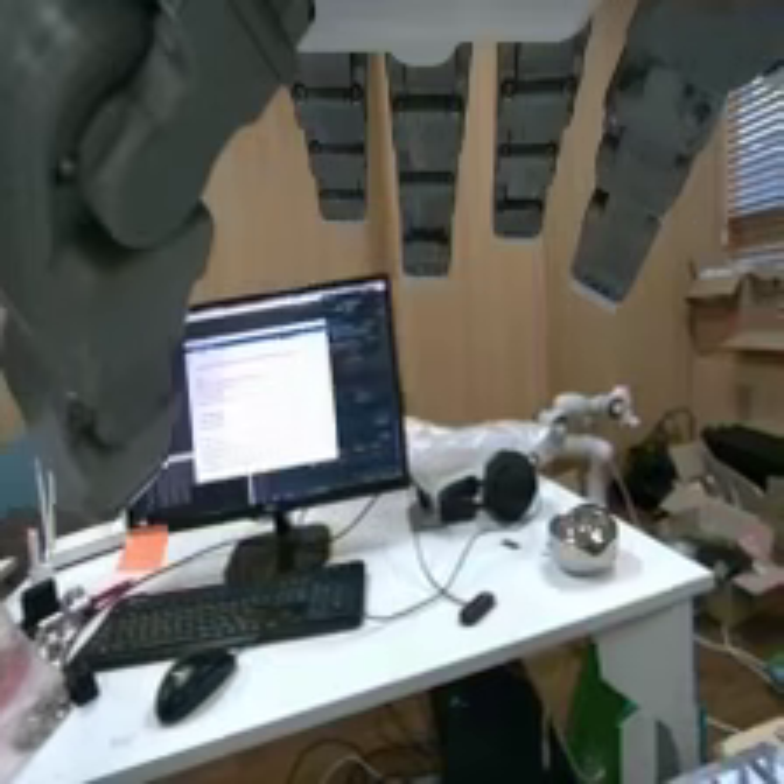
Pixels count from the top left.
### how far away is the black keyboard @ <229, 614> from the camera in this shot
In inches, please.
The black keyboard @ <229, 614> sits about 30.3 inches away.

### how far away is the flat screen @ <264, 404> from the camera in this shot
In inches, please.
The flat screen @ <264, 404> sits about 36.9 inches away.

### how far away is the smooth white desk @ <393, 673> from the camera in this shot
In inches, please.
The smooth white desk @ <393, 673> sits about 24.5 inches away.

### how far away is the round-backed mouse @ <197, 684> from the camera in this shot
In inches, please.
The round-backed mouse @ <197, 684> sits about 24.3 inches away.

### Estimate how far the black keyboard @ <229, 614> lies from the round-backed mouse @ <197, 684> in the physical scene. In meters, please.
Straight line: 0.155 meters.

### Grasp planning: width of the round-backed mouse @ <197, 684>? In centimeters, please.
Just about 6.0 centimeters.

